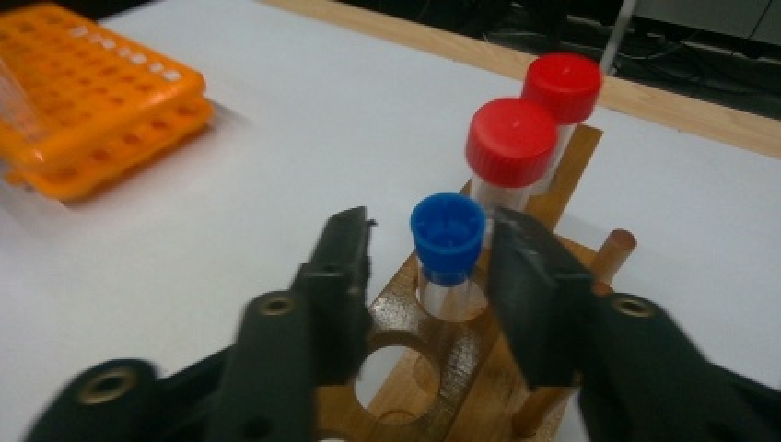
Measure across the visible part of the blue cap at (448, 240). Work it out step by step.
Actual span ~ 1.5 cm
Opposite edges: (448, 194), (448, 271)
Span in the image = 271 - 194 = 77 px
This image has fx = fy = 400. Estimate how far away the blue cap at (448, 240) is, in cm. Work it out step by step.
Distance from the camera = focal length * actual span / span in the image = 400 * 1.5 / 77 = 7.8 cm
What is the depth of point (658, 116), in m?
0.36
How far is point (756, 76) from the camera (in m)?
1.54
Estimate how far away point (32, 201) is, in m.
0.27
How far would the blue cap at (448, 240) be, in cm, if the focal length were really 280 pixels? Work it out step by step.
Distance from the camera = focal length * actual span / span in the image = 280 * 1.5 / 77 = 5.5 cm
